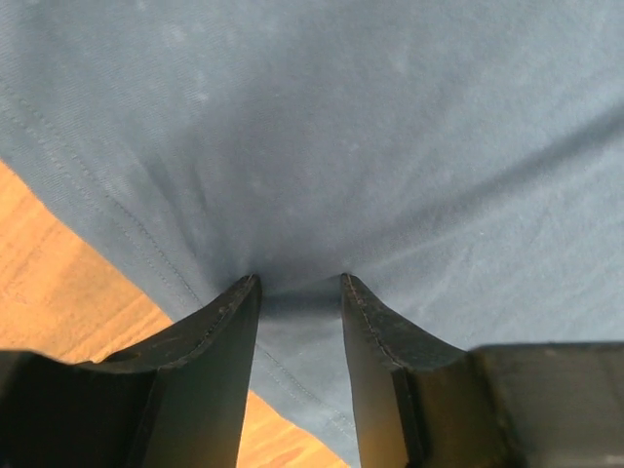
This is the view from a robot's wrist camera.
1. What is the depth value of the cloth at pixel (341, 128), in centimeters?
The camera is 12.3 cm from the cloth at pixel (341, 128).
2. What is the depth value of the spot at pixel (50, 159), in centimeters?
The camera is 12.2 cm from the spot at pixel (50, 159).
3. What is the depth value of the spot at pixel (327, 127), in centimeters?
The camera is 12.3 cm from the spot at pixel (327, 127).
4. What is the depth value of the spot at pixel (341, 23), in centimeters?
The camera is 10.7 cm from the spot at pixel (341, 23).
5. What is the depth value of the spot at pixel (604, 139), in centimeters?
The camera is 12.5 cm from the spot at pixel (604, 139).
